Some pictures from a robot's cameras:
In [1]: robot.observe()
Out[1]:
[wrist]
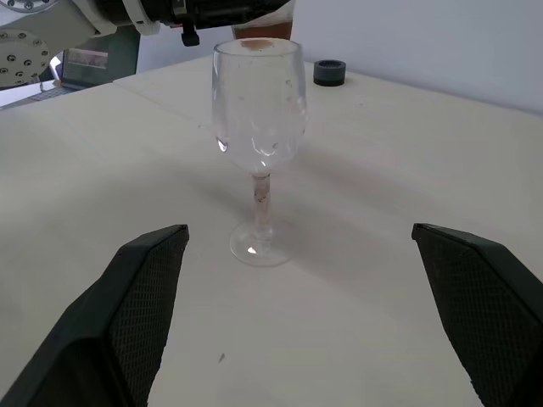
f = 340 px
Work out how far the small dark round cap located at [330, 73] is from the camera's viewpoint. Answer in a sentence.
Relative to the camera, the small dark round cap located at [330, 73] sits at a depth of 24.8in.
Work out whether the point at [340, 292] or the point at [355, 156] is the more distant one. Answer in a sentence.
Comparing the point at [355, 156] and the point at [340, 292], the more distant object is the point at [355, 156].
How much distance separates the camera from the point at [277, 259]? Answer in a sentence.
Relative to the camera, the point at [277, 259] sits at a depth of 11.7in.
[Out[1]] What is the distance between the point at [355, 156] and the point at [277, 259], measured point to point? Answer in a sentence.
The distance of the point at [355, 156] from the point at [277, 259] is about 8.0in.
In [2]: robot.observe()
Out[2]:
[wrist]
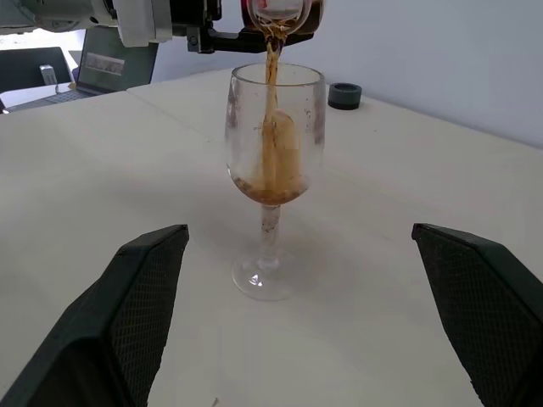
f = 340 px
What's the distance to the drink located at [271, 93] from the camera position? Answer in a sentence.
From where the picture was taken, the drink located at [271, 93] is about 7.8in away.
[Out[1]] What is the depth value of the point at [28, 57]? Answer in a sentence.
The estimated depth of the point at [28, 57] from the camera is 10.3in.
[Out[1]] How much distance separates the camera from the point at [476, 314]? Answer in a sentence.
Relative to the camera, the point at [476, 314] sits at a depth of 2.9in.
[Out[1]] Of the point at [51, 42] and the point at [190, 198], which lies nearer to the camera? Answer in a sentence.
Of the point at [51, 42] and the point at [190, 198], the lower depth value goes to the point at [51, 42].
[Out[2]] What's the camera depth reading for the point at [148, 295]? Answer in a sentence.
Judging by eye, the point at [148, 295] is 2.8in from the camera.
